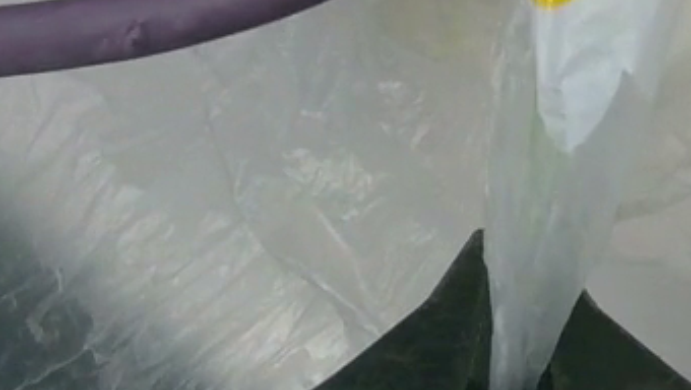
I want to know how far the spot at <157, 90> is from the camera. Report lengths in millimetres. 303 millimetres
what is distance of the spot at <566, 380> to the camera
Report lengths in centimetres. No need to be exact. 8 centimetres
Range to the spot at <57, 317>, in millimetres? 325 millimetres
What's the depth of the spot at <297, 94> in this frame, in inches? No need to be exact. 11 inches
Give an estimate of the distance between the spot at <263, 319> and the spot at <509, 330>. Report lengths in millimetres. 194 millimetres
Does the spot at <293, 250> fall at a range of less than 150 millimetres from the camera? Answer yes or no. No
